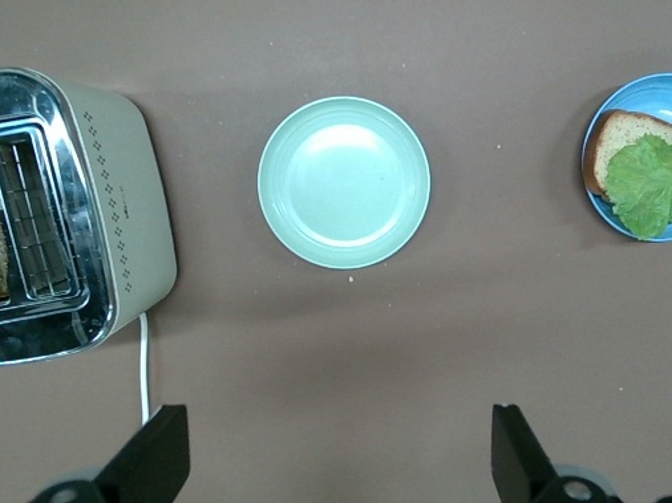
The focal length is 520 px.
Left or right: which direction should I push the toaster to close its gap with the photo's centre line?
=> right
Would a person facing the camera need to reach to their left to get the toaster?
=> no
